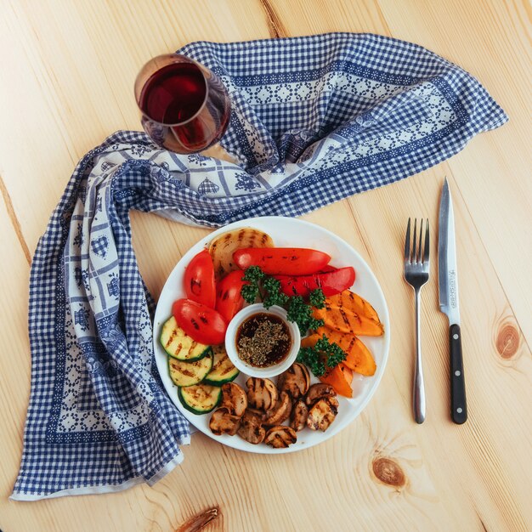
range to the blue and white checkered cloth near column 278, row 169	87.0 cm
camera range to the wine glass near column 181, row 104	78.5 cm
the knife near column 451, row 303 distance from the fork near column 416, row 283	4.0 cm
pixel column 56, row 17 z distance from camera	89.5 cm
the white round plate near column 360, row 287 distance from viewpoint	85.2 cm
